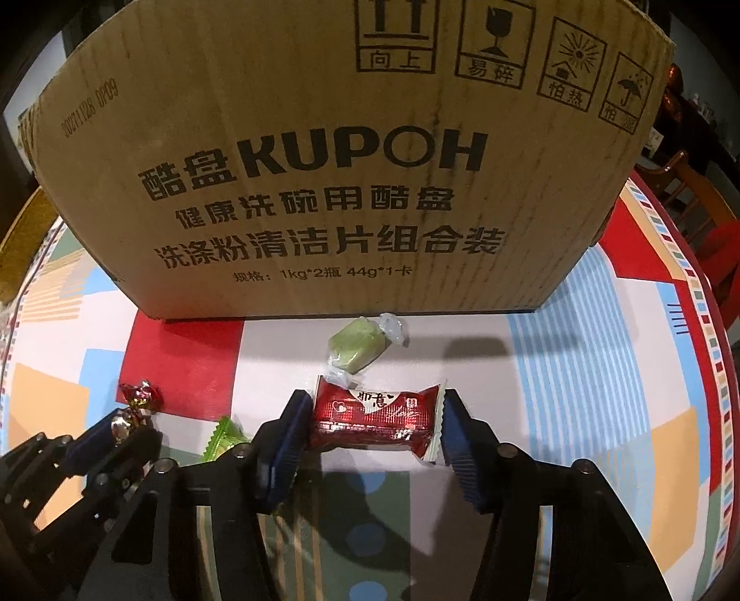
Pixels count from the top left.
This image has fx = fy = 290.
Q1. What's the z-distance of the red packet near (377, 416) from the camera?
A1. about 10.5cm

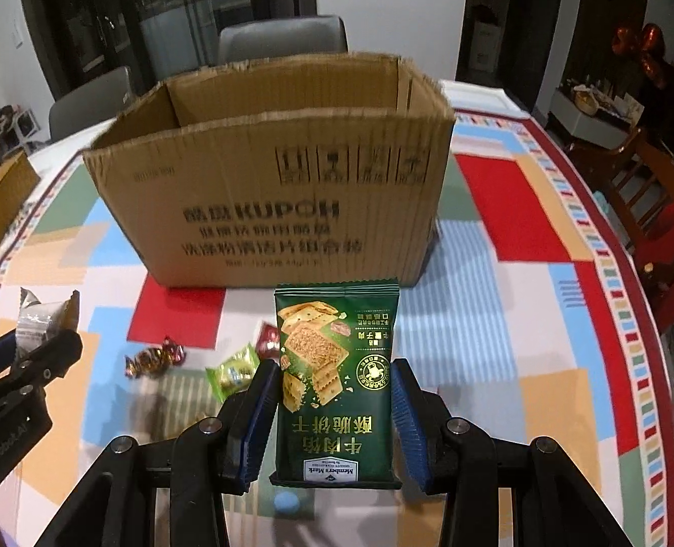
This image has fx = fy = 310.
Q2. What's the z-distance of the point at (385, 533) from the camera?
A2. about 15.2cm

